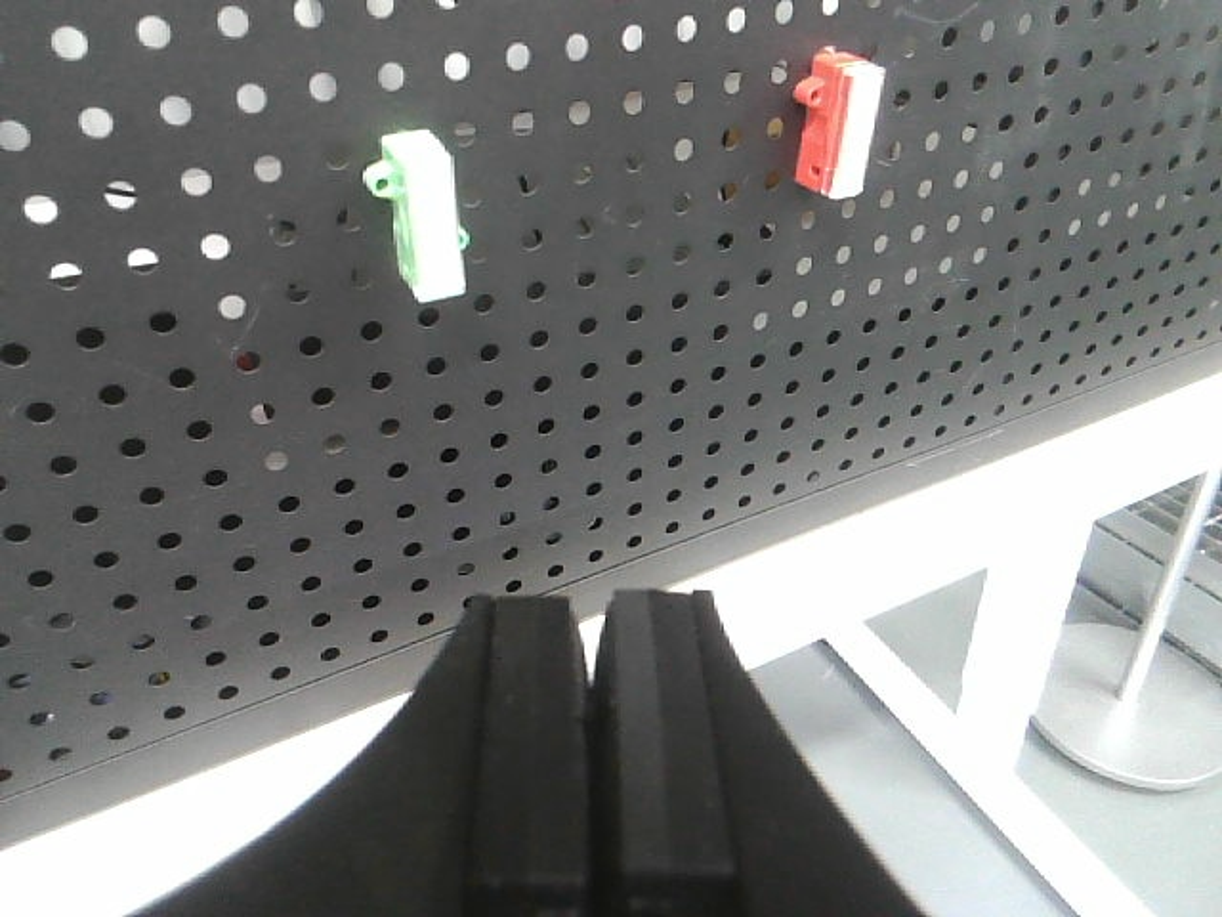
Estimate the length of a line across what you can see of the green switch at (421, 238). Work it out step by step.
Physical span ≈ 4.1 cm
Endpoints: (401, 131), (434, 301)
Apparent span = sqrt((434 - 401)^2 + (301 - 131)^2) = 173 px
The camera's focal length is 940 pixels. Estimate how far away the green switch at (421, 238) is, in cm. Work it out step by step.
Distance from the camera = focal length * physical span / apparent span = 940 * 4.1 / 173 = 22.3 cm
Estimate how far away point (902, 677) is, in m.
1.346
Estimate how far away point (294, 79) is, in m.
0.211
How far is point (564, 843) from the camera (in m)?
0.069
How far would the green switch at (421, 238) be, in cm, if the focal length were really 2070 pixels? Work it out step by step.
Distance from the camera = focal length * physical span / apparent span = 2070 * 4.1 / 173 = 49.1 cm
